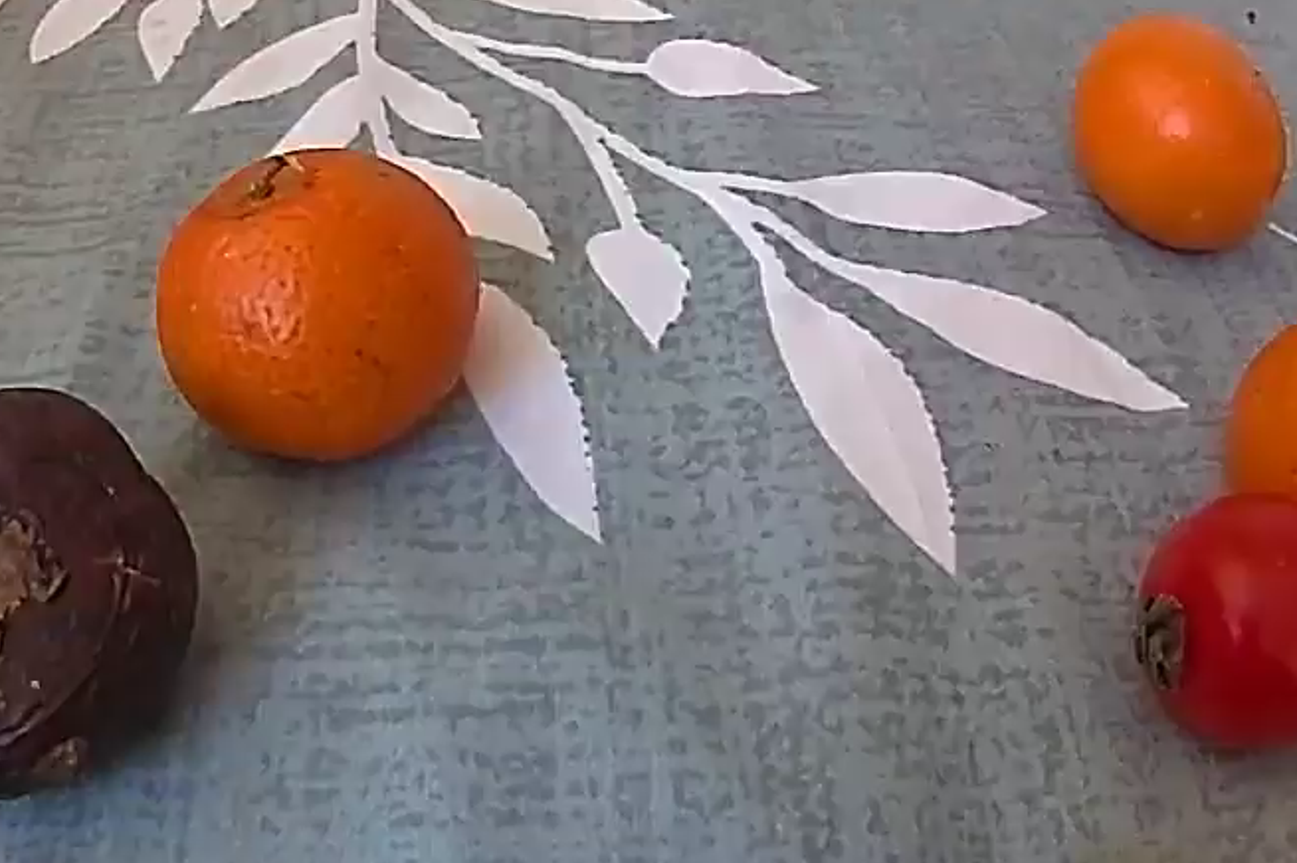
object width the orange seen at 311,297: 1.5 inches
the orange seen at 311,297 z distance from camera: 5.1 inches
